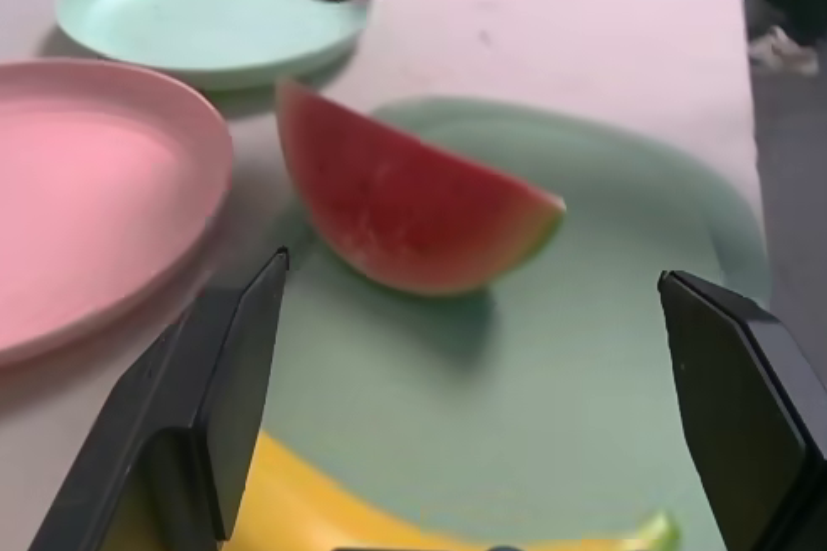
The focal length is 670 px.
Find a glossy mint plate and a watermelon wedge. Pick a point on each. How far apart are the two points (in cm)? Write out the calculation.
Glossy mint plate: pixel (212, 12), depth ~ 42.2 cm
Watermelon wedge: pixel (429, 222), depth ~ 24.1 cm
Offset across the image ~ 19.6 cm
Depth offset = 42.2 - 24.1 = 18.1 cm
Total distance = sqrt(offset across the image**2 + depth offset**2) = sqrt(19.6**2 + 18.1**2) = 26.7 cm
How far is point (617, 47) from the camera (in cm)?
44.4
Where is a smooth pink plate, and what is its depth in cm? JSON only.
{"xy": [52, 185], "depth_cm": 30.3}
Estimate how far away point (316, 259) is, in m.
0.288
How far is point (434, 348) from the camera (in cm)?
26.0
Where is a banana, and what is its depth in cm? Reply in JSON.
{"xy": [298, 516], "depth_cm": 17.3}
